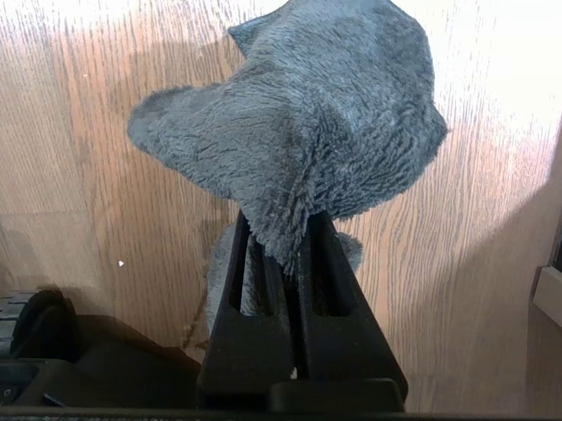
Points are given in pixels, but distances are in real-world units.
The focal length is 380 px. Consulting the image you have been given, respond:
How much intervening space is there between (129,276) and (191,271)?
94 mm

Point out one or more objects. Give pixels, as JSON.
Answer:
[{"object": "cloth", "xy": [308, 123]}]

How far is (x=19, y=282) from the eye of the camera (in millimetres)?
531

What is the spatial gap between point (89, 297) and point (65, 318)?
44mm

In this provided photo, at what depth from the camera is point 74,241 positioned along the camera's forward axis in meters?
0.511

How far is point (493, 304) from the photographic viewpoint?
0.587 m

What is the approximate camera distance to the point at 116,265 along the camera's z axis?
20.78 inches

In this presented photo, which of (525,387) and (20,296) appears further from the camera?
(525,387)

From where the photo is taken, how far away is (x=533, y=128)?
495mm

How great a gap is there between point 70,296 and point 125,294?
0.085 m

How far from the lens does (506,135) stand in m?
0.495

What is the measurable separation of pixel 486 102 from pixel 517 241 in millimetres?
205

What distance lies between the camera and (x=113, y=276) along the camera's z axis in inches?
21.03

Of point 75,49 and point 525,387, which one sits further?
point 525,387

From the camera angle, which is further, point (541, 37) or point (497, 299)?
point (497, 299)

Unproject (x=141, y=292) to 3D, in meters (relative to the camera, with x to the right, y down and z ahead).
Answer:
(-0.208, 0.122, 0.545)

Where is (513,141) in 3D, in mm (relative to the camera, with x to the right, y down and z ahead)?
(291, -87, 498)

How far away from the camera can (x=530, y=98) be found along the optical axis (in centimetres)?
48.2
